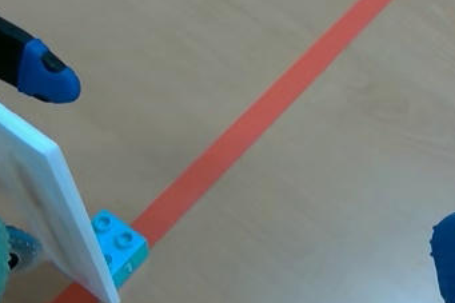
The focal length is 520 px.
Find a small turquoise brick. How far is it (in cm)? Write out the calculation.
Pixel: (123, 246)
Edge pixels: (110, 213), (133, 269)
Size in the image = sqrt((133 - 110)**2 + (269 - 213)**2) = 61 px
Actual size ~ 3.4 cm
Depth = focal length * actual size / size in the image = 520 * 3.4 / 61 = 29.0 cm
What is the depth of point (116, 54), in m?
0.370
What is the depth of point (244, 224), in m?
0.320
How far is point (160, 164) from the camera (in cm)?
33.3
